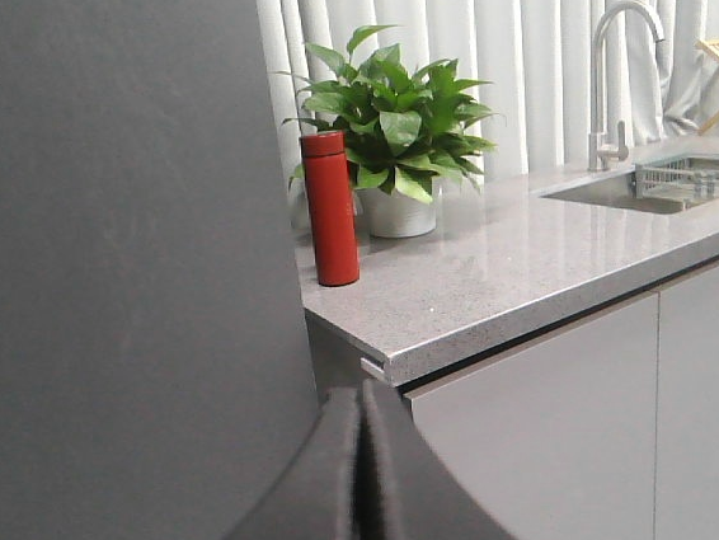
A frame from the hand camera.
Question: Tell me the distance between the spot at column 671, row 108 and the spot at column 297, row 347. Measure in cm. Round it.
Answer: about 181 centimeters

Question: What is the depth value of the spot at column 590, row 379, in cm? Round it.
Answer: about 94 centimeters

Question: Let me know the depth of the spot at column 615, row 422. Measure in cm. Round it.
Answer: about 100 centimeters

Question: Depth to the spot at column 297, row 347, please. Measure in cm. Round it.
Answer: about 65 centimeters

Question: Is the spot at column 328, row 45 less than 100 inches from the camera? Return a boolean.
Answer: true

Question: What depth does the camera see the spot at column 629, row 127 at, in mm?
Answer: about 1890 millimeters

